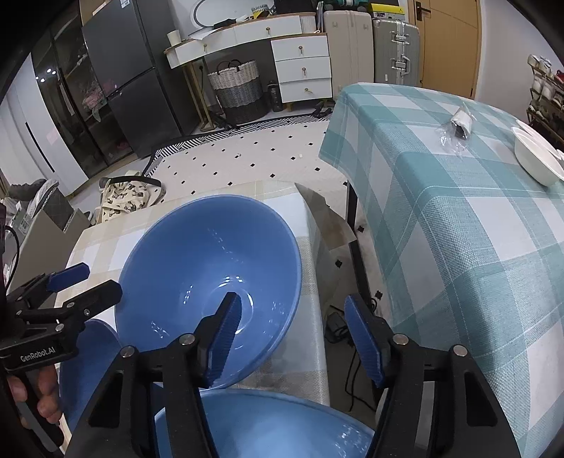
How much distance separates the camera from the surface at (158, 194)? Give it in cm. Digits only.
97

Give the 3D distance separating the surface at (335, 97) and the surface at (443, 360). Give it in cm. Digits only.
155

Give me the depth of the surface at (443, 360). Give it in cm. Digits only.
6

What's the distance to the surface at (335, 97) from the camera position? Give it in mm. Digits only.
1190

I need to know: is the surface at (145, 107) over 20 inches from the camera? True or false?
True.

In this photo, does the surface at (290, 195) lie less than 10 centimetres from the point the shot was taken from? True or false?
False.

